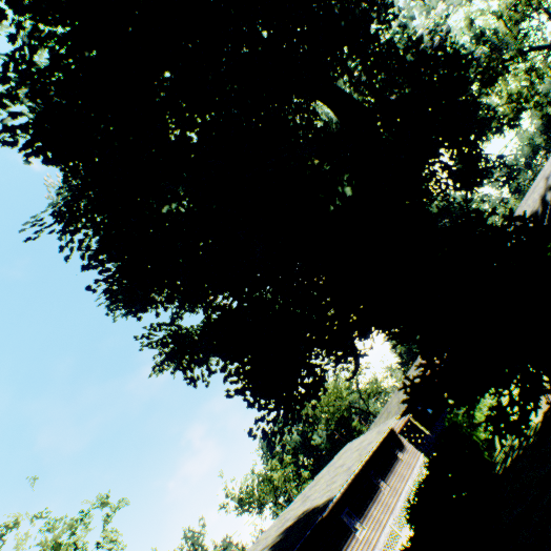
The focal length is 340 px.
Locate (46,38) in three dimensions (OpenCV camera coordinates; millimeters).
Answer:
(-6819, -7120, 10126)

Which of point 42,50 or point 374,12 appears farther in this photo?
point 374,12

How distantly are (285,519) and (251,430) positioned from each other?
823 cm

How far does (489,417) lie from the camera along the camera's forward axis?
11489 millimetres

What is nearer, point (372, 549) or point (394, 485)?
point (372, 549)

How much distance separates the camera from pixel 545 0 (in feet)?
79.6

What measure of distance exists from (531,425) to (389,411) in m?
31.7

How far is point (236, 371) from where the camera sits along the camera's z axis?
14849 millimetres

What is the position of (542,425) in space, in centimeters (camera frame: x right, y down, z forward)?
(1027, 573, 1270)

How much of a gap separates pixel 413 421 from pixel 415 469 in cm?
749

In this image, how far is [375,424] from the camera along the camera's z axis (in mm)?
45793

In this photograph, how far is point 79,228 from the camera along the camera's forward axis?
658 inches

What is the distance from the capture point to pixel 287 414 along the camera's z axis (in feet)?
58.8

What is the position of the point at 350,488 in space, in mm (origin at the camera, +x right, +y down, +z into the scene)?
(5312, 14828, 23897)

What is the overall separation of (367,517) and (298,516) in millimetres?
4605

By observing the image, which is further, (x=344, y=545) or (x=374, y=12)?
(x=344, y=545)

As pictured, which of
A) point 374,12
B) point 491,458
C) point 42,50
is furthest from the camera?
point 491,458

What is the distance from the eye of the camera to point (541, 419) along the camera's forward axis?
13.2 m

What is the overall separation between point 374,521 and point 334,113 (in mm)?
24742

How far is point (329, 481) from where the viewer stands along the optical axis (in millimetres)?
25502

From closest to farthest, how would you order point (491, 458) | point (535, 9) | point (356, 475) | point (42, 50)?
point (42, 50)
point (491, 458)
point (356, 475)
point (535, 9)

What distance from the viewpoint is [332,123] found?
17.7 metres

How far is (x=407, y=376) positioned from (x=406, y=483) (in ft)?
58.5
